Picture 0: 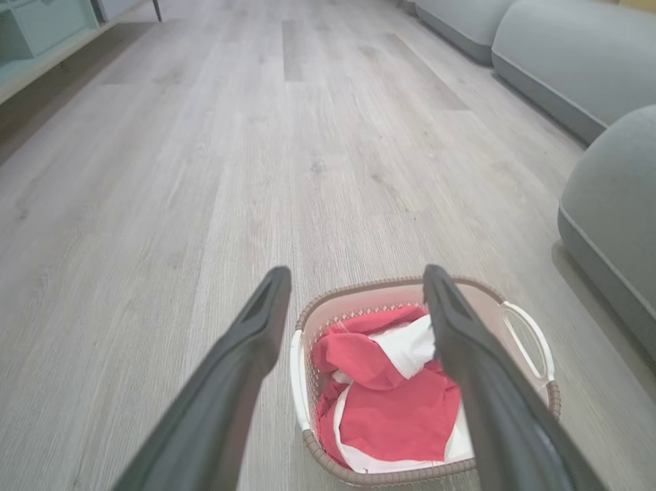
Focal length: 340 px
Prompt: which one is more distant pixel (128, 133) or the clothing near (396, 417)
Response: pixel (128, 133)

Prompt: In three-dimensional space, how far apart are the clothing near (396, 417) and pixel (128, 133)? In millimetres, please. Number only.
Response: 1185

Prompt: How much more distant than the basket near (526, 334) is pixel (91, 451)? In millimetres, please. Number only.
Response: 90

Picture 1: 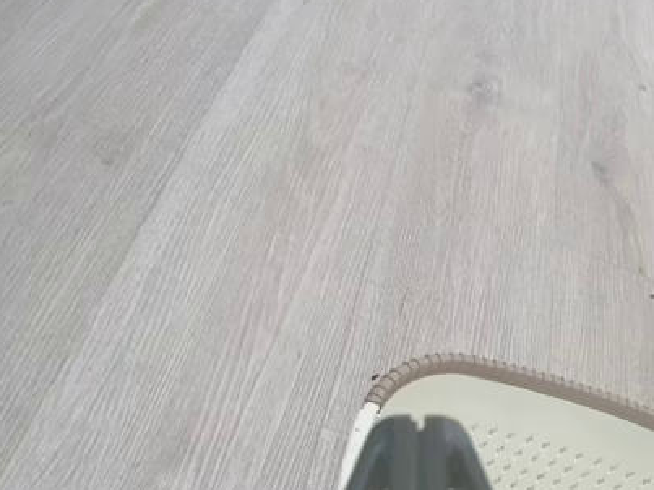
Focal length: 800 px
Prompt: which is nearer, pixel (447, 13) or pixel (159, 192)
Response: pixel (159, 192)

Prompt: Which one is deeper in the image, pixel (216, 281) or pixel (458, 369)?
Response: pixel (216, 281)

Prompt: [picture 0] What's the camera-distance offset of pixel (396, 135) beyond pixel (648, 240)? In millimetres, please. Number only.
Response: 688

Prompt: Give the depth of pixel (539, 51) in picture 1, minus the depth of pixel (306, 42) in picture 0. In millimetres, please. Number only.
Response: -877

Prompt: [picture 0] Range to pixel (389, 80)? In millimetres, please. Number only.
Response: 1561

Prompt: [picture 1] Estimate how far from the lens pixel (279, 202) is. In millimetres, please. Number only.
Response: 766

